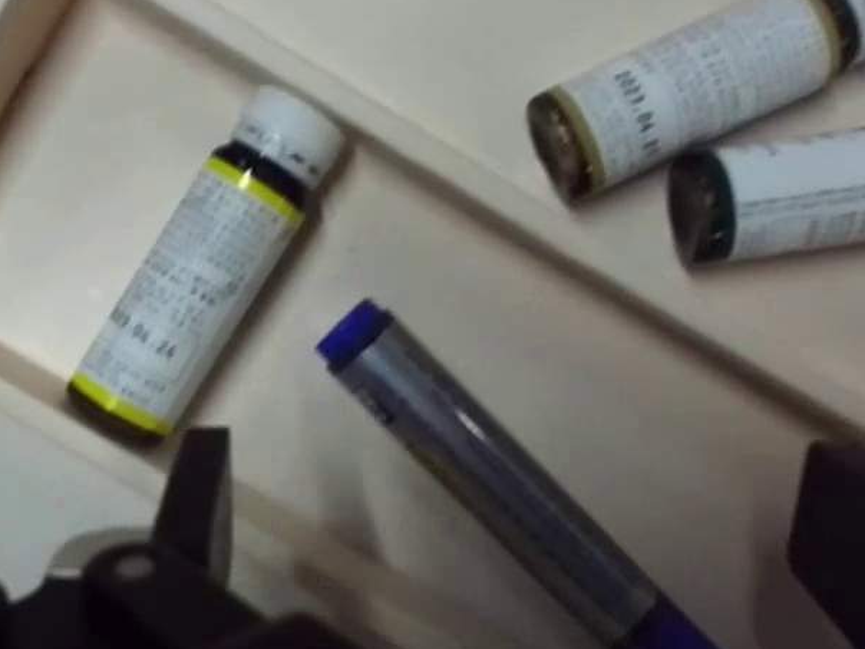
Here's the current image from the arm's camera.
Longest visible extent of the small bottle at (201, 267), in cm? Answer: Around 7.7 cm.
